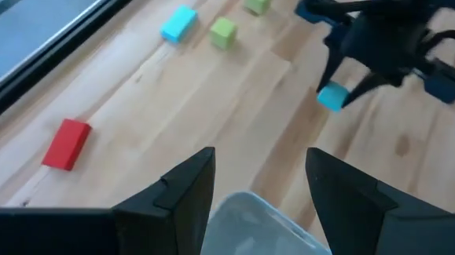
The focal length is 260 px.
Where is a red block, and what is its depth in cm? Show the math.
Location: (71, 134)
Endpoints: (55, 167), (78, 122)
Span in pixels = sqrt((78 - 55)**2 + (167 - 122)**2) = 51 px
Physical span ~ 5.7 cm
Depth = focal length * physical span / span in pixels = 260 * 5.7 / 51 = 29.1 cm
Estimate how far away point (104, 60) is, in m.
0.359
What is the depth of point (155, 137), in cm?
32.3
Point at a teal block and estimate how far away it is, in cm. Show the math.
Location: (174, 30)
Endpoints: (167, 39), (190, 9)
Span in pixels = sqrt((190 - 167)**2 + (39 - 9)**2) = 38 px
Physical span ~ 5.9 cm
Depth = focal length * physical span / span in pixels = 260 * 5.9 / 38 = 40.4 cm
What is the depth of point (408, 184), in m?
0.323
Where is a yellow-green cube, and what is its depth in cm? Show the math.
Location: (223, 30)
Endpoints: (215, 44), (231, 21)
Span in pixels = sqrt((231 - 215)**2 + (44 - 21)**2) = 28 px
Physical span ~ 3.9 cm
Depth = focal length * physical span / span in pixels = 260 * 3.9 / 28 = 36.2 cm
